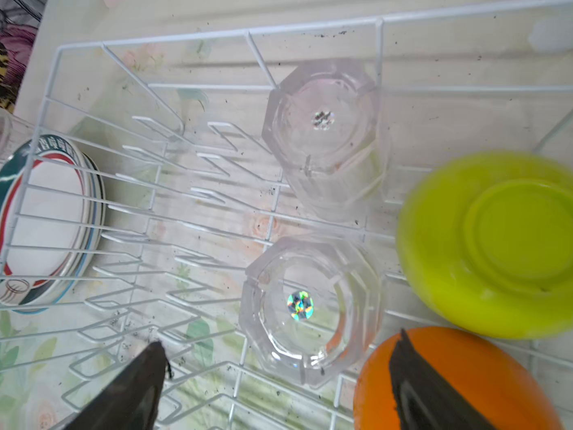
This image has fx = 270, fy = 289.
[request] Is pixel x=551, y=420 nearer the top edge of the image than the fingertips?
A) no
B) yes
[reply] A
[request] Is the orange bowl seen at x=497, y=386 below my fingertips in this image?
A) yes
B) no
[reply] A
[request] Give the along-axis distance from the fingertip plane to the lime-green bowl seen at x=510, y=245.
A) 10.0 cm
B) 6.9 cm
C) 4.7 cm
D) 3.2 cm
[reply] C
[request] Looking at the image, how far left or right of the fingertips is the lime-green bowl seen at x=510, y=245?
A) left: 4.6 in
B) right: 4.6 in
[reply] B
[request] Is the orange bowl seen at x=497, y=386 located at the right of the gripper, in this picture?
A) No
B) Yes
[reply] B
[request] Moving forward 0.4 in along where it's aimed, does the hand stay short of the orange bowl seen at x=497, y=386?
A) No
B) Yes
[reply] B
